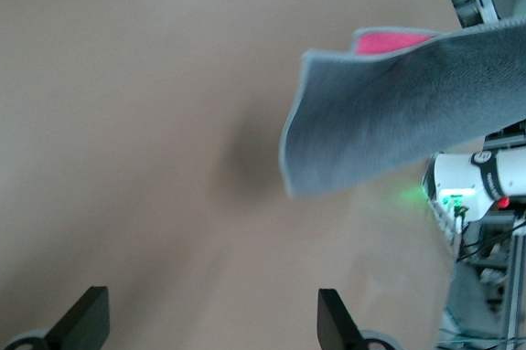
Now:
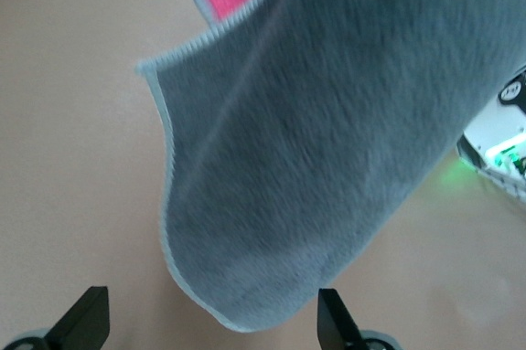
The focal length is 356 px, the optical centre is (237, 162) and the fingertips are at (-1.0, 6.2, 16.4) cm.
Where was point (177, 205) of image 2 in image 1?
[296, 125]
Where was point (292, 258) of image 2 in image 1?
[337, 170]
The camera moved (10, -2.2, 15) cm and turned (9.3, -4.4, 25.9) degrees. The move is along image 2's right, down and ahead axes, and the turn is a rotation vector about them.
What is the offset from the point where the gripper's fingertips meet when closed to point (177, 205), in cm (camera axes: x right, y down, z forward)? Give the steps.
Match in image 1: (296, 125)
Lens distortion: small
Corrected for the turn = (296, 125) rotated by (-9.3, 4.4, -25.9) degrees = (313, 153)
Parallax in x = 313 − 177 = 136 px
Pixels from centre = 313 − 237 = 76 px
Depth = (focal length × move right − pixels from centre × move ahead) / parallax = (356 × 10 − 76 × 15) / 136 = (3560 − 1140) / 136 = 2420 / 136 = 17.8 cm
Right of the camera = (x − centre x) × depth / focal length = (177 − 237) × 17.8 / 356 = -3.0 cm
Down from the camera = (y − centre y) × depth / focal length = (205 − 162) × 17.8 / 356 = 2.1 cm
From the fingertips = (right, down, depth) − fingertips = (-3.0, 2.1, 17.8) − (-1.0, 6.2, 16.4) = (-2.0, -4.1, 1.4) cm
Between the fingers? no
